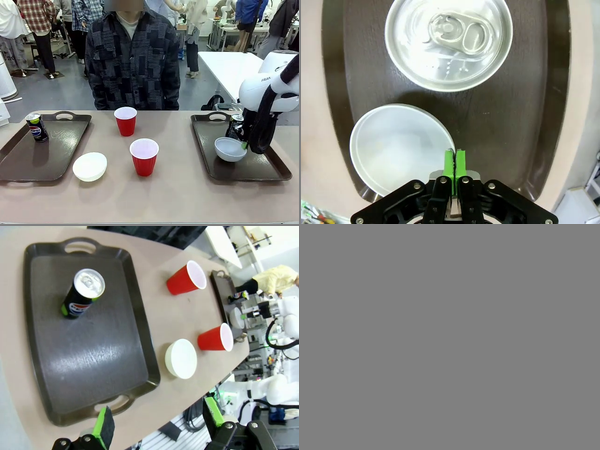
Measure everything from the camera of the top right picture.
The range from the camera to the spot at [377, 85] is 0.189 m.
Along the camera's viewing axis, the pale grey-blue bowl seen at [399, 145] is 0.179 m out.
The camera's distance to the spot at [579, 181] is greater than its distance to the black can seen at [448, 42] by 1.183 m.
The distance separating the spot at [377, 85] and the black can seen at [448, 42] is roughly 0.097 m.
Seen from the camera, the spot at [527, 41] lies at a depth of 0.166 m.
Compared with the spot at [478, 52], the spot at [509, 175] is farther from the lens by 0.061 m.
